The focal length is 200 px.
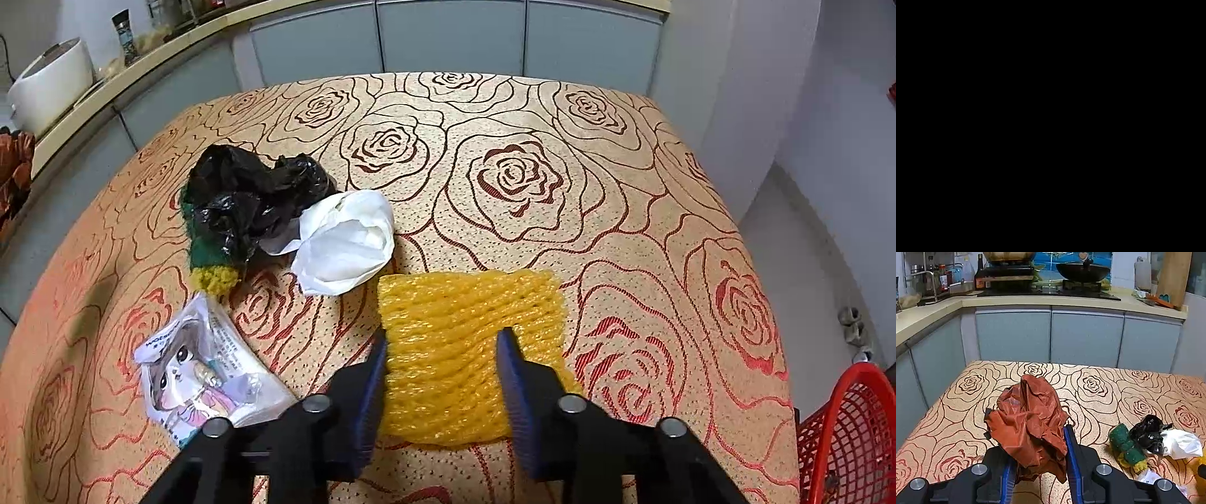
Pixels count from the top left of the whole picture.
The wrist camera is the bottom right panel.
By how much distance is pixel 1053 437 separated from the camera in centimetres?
9.1

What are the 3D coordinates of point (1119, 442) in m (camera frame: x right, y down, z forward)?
(0.088, 0.081, 0.241)

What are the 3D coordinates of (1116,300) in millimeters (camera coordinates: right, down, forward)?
(334, -393, 948)

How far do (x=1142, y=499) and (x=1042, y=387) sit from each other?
0.251 ft

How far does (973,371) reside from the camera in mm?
464

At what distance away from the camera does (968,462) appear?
241mm

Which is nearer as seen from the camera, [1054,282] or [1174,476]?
[1174,476]

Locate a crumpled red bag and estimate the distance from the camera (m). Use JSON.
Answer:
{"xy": [1031, 423], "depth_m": 0.090}

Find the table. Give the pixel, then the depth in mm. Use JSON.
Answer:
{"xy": [1105, 387], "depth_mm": 420}

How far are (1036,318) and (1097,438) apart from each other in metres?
0.737

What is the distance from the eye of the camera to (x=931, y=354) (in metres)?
0.634

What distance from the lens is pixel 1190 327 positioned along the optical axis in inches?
34.69

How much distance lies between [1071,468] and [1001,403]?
0.047 metres

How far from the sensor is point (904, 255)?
0.758 m

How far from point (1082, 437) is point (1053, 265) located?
131.7 cm

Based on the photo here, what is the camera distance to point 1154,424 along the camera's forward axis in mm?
229

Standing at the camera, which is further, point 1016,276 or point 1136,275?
point 1136,275

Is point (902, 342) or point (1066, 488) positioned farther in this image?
point (902, 342)

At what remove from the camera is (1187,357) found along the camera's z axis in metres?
0.925
